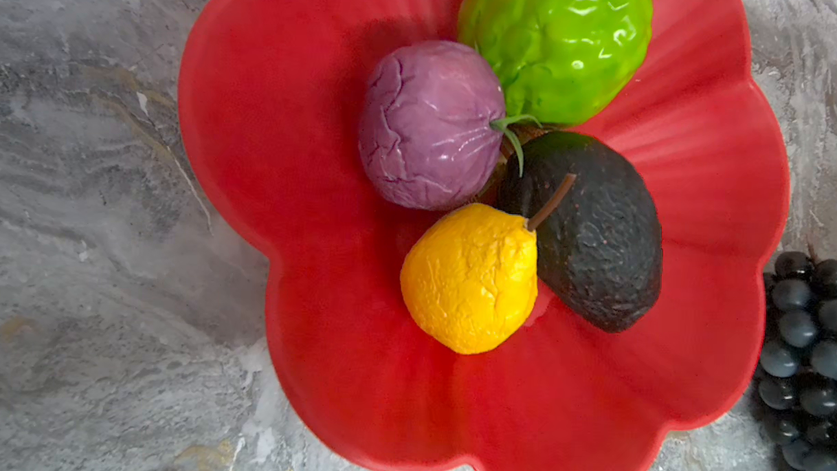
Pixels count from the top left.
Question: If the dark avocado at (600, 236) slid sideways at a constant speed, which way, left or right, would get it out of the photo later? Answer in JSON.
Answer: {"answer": "left"}

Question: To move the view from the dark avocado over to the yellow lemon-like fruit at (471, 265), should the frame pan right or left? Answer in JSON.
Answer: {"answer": "left"}

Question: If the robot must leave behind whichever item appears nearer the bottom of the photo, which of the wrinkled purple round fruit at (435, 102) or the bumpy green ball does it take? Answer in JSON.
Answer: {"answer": "the bumpy green ball"}

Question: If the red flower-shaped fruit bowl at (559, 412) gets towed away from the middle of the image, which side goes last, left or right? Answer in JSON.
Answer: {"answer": "left"}

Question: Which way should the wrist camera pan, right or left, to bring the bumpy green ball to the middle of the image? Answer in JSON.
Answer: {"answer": "right"}

